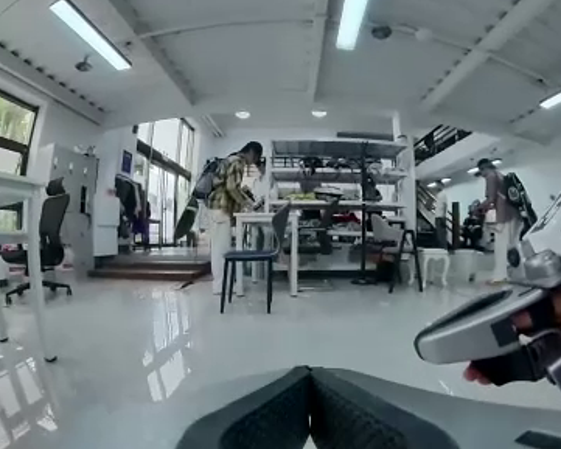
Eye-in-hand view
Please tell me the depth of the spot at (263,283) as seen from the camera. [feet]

Its depth is about 8.9 feet.

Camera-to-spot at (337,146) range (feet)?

That's 10.2 feet.

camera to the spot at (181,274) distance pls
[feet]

Its depth is about 9.6 feet.

